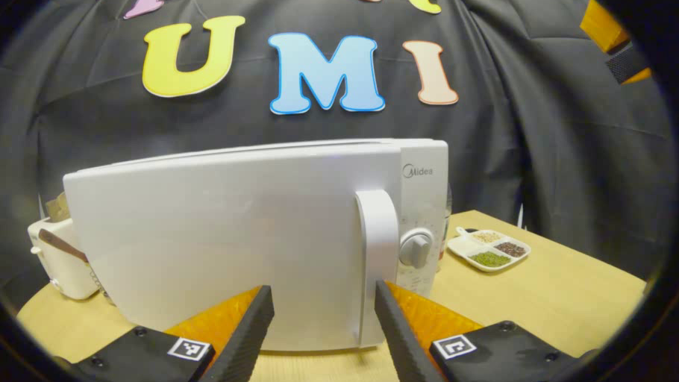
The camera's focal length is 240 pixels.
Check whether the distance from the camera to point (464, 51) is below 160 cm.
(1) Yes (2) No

1

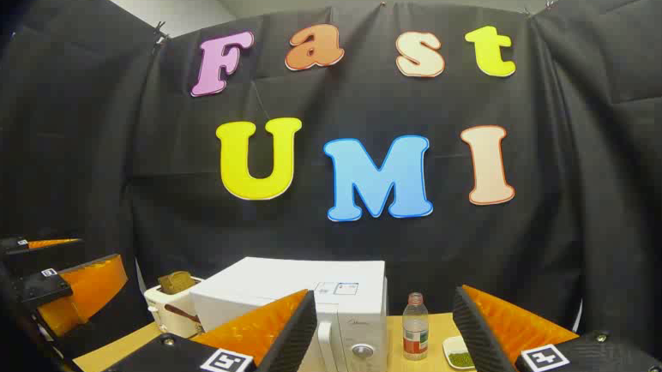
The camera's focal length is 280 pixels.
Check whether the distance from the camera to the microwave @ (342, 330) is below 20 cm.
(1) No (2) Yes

1

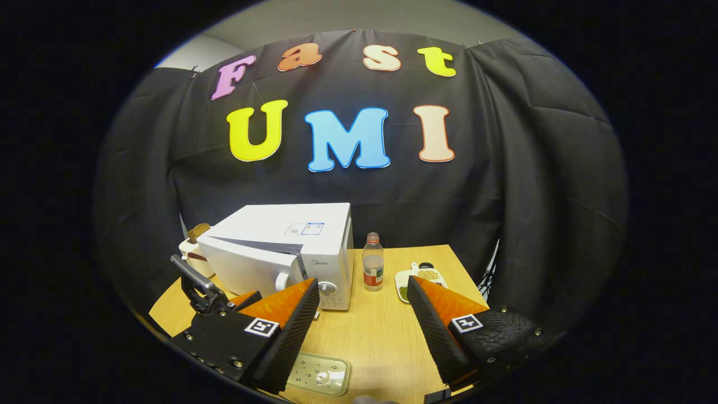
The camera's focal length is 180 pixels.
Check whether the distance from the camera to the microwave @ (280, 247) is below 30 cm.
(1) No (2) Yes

1

